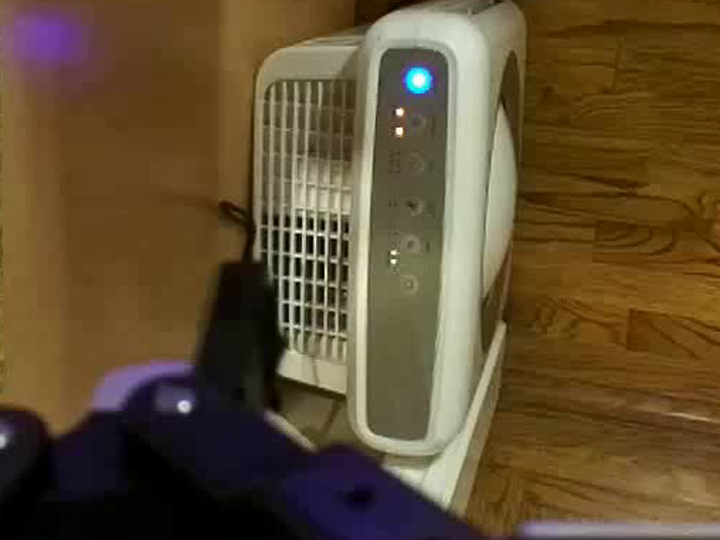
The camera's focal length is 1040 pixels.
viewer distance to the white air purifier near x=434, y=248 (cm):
95
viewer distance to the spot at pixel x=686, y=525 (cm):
149
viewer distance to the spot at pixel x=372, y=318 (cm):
98
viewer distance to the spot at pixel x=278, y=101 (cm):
101
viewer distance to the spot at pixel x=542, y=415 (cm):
149
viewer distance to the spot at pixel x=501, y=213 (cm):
113
